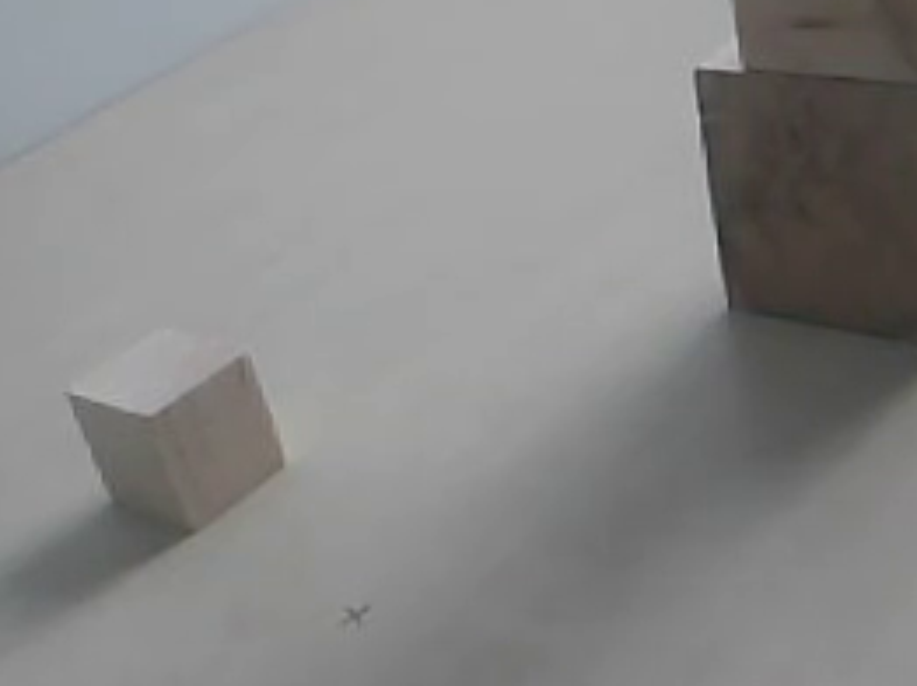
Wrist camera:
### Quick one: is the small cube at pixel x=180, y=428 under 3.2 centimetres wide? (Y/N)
N

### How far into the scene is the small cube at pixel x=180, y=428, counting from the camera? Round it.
46 centimetres

